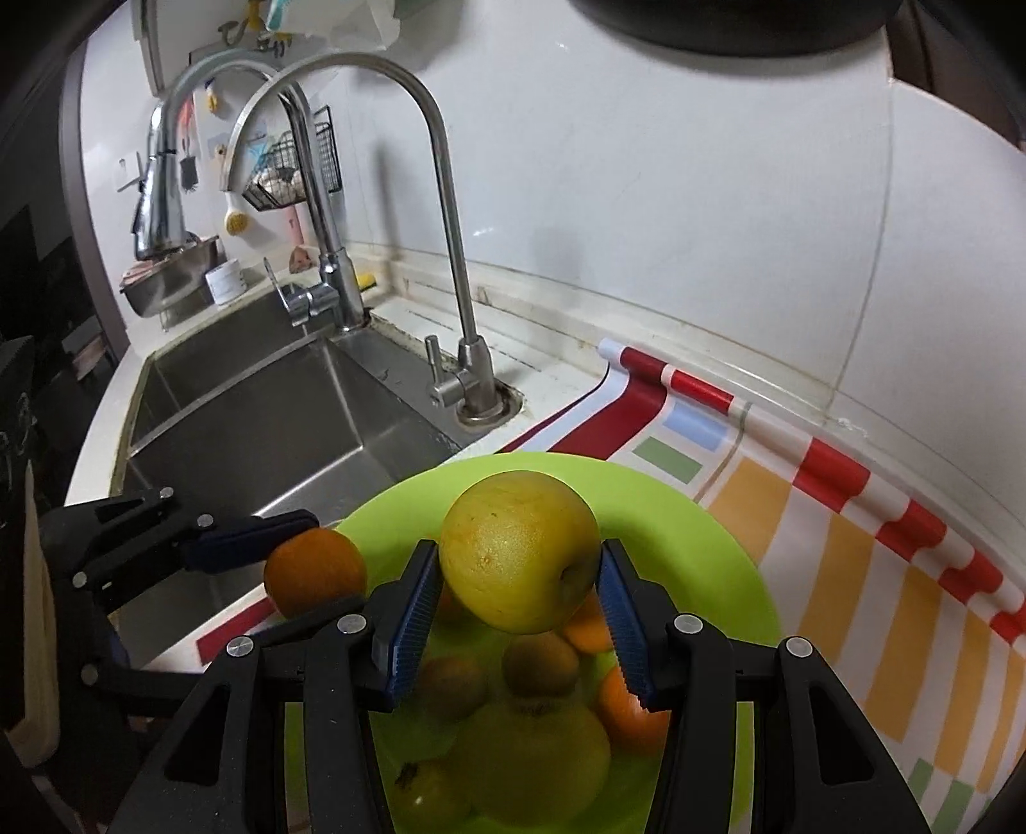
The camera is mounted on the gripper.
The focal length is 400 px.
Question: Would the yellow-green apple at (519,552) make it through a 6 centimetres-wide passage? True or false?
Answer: True.

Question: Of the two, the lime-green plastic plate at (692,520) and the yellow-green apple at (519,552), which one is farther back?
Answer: The lime-green plastic plate.

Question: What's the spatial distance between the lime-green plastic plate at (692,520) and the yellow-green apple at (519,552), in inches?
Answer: 4.5 inches.

